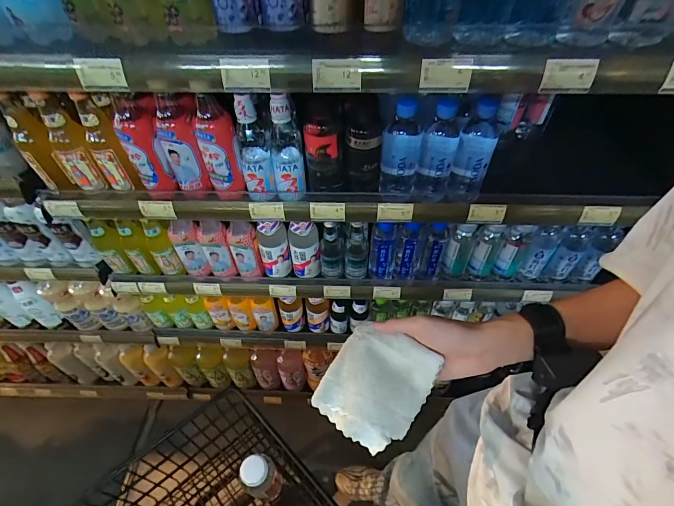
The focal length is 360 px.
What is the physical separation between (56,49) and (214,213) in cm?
32.5

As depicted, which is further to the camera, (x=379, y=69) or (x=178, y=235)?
(x=178, y=235)

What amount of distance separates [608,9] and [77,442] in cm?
197.4

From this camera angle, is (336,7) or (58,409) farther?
(58,409)

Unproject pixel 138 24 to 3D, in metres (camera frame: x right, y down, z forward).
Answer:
(-0.260, -0.298, 0.467)

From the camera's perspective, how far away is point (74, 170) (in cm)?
64.4

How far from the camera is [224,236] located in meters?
0.78

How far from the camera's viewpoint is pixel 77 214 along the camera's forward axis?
2.315 ft

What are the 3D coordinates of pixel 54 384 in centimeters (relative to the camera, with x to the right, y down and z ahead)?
(-107.6, 50.1, 136.1)

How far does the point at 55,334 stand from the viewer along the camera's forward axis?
1133 millimetres

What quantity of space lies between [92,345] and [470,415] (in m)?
1.18

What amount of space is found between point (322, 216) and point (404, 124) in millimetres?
220

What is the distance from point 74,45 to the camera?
51.3cm

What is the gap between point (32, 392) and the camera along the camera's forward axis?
139.1 cm

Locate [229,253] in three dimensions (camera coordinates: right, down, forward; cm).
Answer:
(-24.6, 0.2, 81.7)

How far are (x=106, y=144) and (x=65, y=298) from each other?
627 millimetres

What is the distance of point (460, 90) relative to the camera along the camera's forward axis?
0.48m

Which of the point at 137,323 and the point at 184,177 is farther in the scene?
the point at 137,323

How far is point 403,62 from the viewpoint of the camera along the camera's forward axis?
18.77 inches

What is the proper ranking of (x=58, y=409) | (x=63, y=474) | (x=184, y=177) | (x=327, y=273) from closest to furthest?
(x=184, y=177) < (x=327, y=273) < (x=63, y=474) < (x=58, y=409)

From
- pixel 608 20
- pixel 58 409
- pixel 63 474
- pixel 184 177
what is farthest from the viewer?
pixel 58 409

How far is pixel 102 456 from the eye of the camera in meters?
1.40

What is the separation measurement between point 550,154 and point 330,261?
0.49 m
